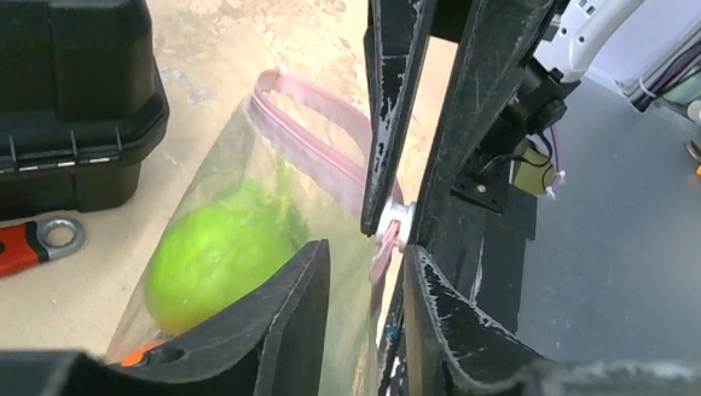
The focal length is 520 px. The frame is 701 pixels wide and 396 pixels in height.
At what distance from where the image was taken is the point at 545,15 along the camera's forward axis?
12.6cm

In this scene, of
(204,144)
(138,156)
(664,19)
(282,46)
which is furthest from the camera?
(664,19)

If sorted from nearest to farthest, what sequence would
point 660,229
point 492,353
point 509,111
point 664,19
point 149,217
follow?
1. point 492,353
2. point 149,217
3. point 509,111
4. point 660,229
5. point 664,19

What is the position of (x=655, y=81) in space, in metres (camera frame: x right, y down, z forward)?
(0.485, -0.184, 0.779)

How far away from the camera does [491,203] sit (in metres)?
0.57

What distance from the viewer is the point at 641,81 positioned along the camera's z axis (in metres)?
0.80

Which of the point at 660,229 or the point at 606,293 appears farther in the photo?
the point at 660,229

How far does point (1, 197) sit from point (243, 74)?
0.26m

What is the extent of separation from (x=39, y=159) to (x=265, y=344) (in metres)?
0.30

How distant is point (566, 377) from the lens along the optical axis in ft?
0.10

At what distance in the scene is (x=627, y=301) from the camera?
0.57 m

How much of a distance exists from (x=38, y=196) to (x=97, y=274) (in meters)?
0.07

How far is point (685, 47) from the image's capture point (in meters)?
0.73

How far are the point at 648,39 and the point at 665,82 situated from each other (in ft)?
0.24

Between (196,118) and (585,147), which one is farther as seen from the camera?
(585,147)

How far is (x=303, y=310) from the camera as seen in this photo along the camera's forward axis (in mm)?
104

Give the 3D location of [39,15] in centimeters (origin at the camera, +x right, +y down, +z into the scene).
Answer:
(-15.5, -9.2, 26.7)

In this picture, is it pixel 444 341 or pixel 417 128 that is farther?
pixel 417 128

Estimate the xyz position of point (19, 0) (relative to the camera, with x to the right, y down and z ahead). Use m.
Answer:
(-0.160, -0.096, 0.259)

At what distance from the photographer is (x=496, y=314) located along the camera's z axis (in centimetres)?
50.0

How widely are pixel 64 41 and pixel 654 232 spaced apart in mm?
675

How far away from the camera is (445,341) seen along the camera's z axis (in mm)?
80

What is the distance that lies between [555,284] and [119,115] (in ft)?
1.46
